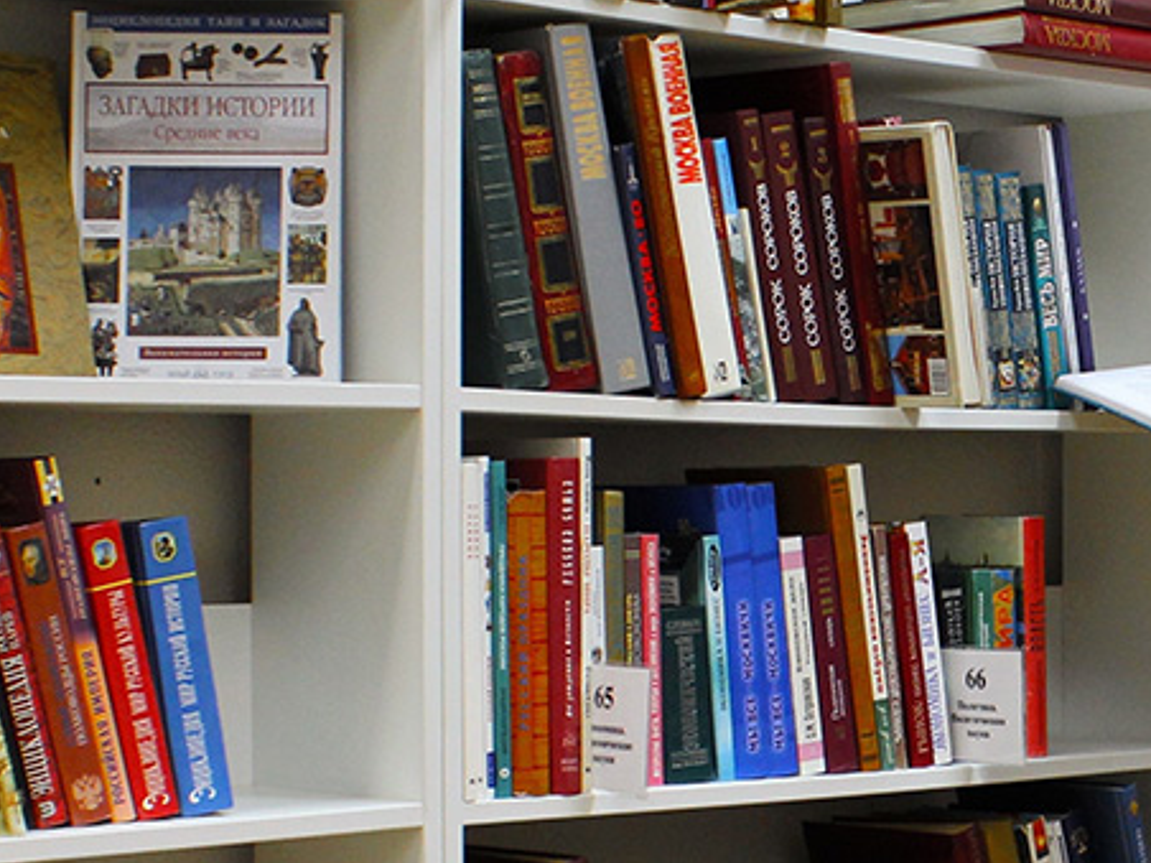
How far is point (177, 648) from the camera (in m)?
1.83
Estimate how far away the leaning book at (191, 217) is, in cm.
194.0
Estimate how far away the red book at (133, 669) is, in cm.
179.6
